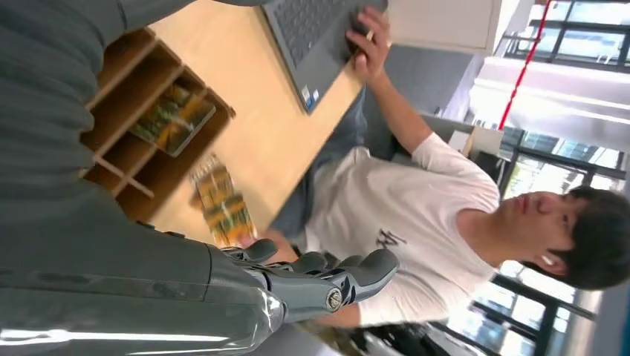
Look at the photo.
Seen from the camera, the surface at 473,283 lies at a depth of 56.7 cm.
